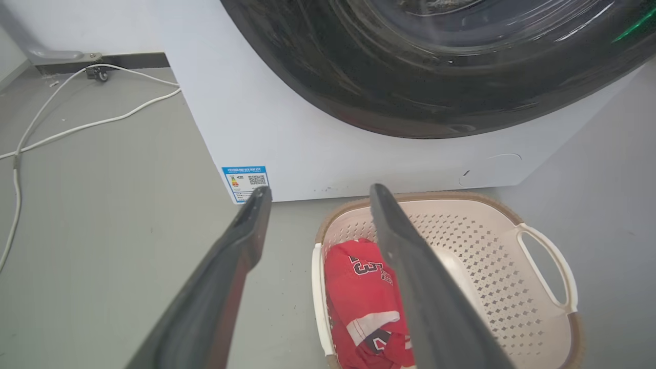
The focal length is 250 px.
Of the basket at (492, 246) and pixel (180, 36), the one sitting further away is the basket at (492, 246).
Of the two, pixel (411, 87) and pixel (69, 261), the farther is pixel (69, 261).
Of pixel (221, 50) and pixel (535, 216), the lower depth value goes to pixel (221, 50).
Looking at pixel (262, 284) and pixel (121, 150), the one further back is pixel (121, 150).
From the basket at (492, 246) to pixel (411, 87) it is 29.0 centimetres.
